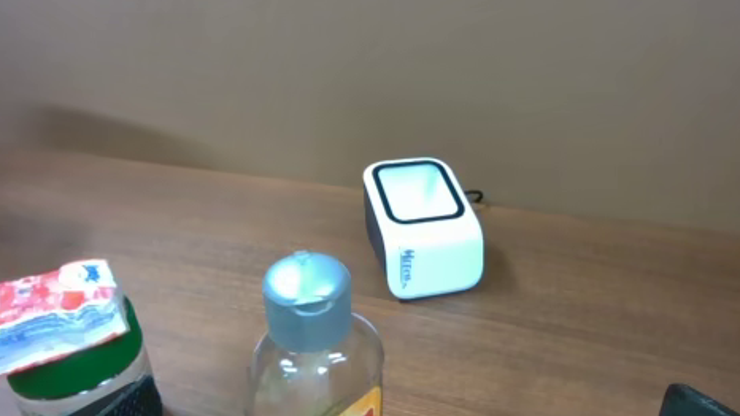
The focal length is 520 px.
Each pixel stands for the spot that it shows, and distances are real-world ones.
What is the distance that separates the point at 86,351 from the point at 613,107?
516 mm

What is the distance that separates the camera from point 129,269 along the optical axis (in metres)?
0.513

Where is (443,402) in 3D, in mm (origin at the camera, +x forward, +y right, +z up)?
(339, 50, -131)

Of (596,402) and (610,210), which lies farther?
(610,210)

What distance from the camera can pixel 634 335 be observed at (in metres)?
0.394

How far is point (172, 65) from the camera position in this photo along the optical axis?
2.325ft

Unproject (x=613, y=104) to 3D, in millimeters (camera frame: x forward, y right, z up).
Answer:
(533, 261, 111)

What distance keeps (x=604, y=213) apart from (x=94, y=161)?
727 millimetres

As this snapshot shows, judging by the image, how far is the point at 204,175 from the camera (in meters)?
0.742

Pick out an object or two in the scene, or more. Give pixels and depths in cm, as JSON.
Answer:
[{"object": "bottle", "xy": [316, 397], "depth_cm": 18.6}]

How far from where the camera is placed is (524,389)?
34.7 centimetres

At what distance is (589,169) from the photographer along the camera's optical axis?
0.571m

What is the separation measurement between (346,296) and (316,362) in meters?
0.026

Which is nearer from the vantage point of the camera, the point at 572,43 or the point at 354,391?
the point at 354,391

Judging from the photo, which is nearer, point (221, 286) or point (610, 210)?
point (221, 286)

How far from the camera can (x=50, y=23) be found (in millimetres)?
748

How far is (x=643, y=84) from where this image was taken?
514 millimetres

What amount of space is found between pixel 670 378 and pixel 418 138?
38.1cm
